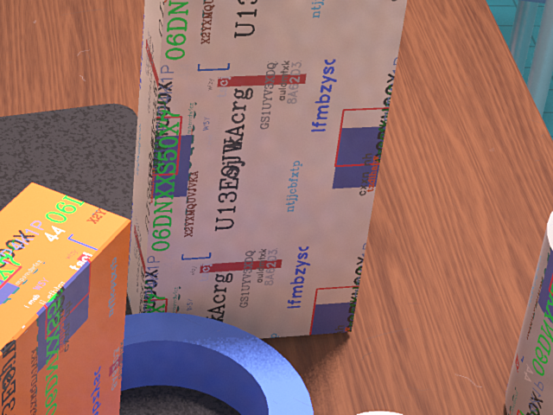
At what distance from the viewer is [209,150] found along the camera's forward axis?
64.1 cm

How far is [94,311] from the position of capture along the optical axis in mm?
502

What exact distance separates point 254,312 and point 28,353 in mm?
236

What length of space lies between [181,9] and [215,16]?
13 millimetres

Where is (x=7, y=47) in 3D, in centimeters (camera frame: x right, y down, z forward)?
(-13.9, -8.3, 87.2)

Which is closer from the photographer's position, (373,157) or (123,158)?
(373,157)

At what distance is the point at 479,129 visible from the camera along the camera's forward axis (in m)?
0.856

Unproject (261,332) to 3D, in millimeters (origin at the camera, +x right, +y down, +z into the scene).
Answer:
(-6, 52, 704)

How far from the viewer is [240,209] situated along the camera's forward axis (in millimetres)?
662

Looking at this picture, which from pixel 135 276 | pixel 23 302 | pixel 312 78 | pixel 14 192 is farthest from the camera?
pixel 14 192

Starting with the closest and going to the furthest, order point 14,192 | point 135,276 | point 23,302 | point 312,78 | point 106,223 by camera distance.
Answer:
point 23,302, point 106,223, point 312,78, point 135,276, point 14,192

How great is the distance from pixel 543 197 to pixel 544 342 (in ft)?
0.607

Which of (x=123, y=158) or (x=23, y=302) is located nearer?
(x=23, y=302)

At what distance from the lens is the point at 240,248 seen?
67.4 centimetres

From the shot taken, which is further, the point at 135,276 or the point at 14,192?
the point at 14,192

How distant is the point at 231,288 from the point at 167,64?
114 millimetres

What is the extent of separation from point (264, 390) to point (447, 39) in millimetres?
336

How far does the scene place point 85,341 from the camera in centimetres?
50.3

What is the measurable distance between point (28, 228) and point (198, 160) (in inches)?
6.12

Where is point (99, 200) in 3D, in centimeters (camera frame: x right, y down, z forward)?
(-8.1, -0.3, 77.3)

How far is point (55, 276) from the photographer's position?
0.479 meters

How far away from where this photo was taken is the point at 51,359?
48.4 cm

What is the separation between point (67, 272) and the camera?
48.1cm
